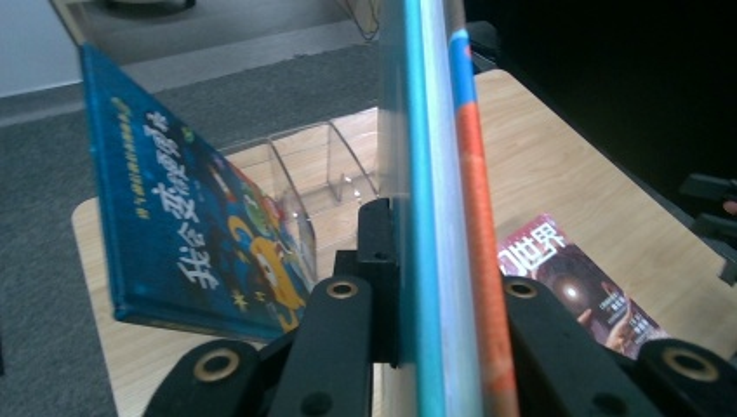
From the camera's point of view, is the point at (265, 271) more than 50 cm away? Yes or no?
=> no
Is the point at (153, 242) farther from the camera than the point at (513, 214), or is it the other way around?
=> the point at (513, 214)
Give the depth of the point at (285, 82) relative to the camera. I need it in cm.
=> ~154.5 cm
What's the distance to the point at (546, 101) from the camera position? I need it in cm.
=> ~156.1 cm
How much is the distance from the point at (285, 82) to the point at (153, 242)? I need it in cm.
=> ~145.2 cm
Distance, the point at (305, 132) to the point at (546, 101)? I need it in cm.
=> ~131.2 cm
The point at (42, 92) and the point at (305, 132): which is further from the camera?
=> the point at (42, 92)
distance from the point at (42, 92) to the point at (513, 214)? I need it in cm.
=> ~154.5 cm
